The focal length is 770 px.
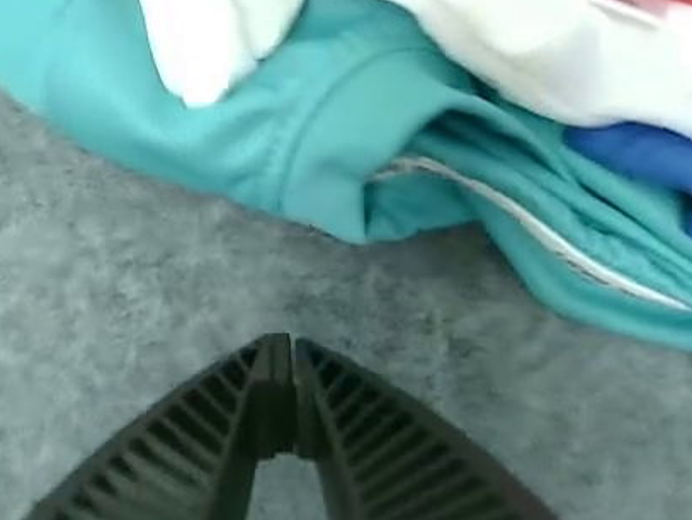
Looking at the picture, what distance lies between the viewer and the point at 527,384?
163 millimetres

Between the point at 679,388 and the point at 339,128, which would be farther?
the point at 679,388

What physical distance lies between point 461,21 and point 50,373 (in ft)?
0.34

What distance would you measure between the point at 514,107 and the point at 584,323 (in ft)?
0.17

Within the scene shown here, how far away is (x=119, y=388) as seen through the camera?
0.15m

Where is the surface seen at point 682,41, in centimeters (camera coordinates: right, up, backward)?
(5.9, 3.8, -13.5)

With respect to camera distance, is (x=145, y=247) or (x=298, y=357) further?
(x=145, y=247)

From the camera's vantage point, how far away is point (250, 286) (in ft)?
0.53

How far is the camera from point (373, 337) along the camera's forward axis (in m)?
0.16

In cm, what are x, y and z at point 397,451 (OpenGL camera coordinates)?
(0.7, -2.5, -10.3)

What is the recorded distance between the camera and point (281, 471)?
153 millimetres

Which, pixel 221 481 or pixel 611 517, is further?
pixel 611 517

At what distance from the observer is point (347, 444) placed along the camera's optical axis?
0.346ft

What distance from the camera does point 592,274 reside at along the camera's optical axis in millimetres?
153

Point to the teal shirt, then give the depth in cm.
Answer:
[220, 106], 14.2 cm

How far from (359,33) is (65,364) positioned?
87mm

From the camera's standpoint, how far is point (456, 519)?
0.09m
